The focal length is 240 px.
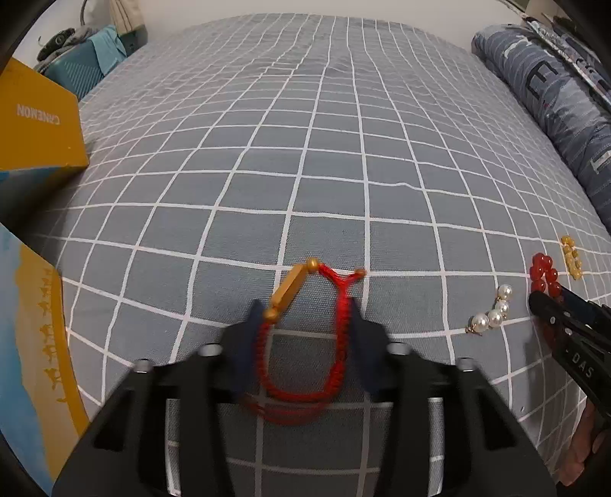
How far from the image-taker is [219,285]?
0.122 m

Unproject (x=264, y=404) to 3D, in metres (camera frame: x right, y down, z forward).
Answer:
(-0.018, 0.071, 0.090)

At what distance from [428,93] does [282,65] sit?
269 mm

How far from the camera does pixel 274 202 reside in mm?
153

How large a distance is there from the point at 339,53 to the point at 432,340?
565mm

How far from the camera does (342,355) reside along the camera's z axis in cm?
10.2

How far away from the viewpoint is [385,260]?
13.1 centimetres

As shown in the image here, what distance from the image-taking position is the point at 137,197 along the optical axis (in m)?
0.154

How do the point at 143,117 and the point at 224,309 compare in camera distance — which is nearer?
the point at 224,309

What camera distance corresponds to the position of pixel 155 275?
0.121 meters

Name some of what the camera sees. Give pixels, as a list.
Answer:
- red cord bracelet [306,344]
- yellow box [34,126]

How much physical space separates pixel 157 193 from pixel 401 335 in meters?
0.195

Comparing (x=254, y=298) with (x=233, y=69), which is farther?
(x=233, y=69)

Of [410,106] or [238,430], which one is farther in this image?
[410,106]

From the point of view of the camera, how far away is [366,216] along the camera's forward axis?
148mm

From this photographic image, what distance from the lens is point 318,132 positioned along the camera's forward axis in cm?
20.1

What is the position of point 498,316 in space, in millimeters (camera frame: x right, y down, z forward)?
(122, 41, 105)

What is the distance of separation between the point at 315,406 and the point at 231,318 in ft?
0.197
